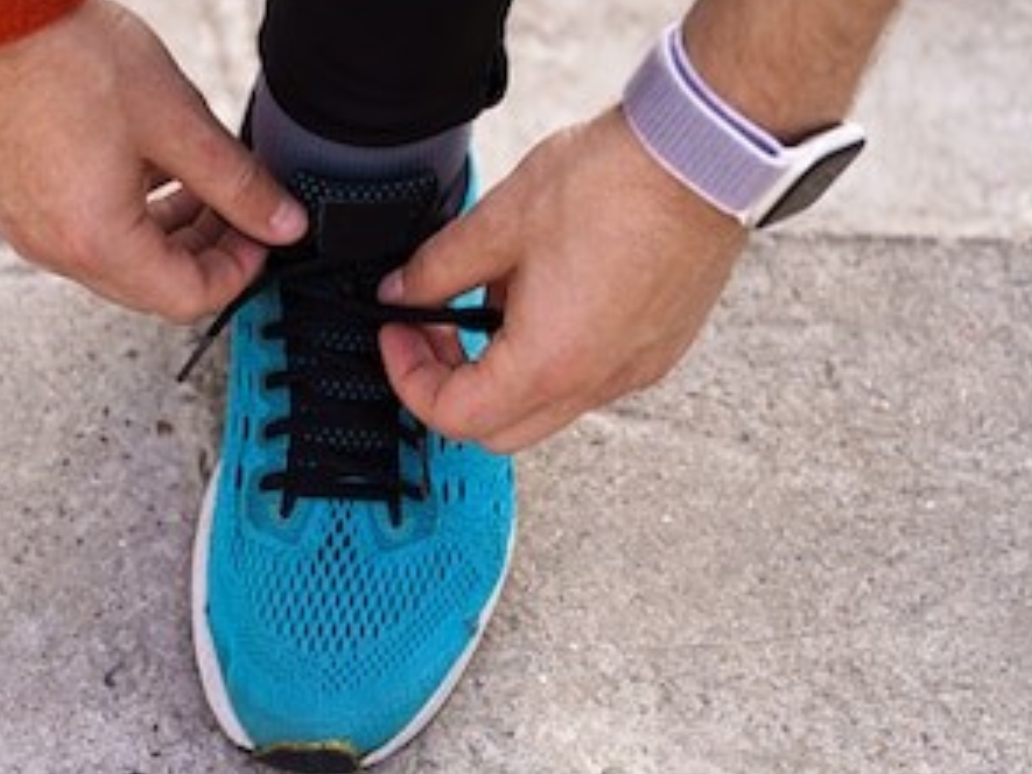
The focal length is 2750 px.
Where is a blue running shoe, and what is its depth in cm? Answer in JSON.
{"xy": [341, 506], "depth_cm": 95.1}
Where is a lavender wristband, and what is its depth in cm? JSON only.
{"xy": [729, 141], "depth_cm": 80.1}
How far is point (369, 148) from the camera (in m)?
0.929
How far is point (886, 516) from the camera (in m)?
0.989
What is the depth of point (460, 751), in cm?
92.9
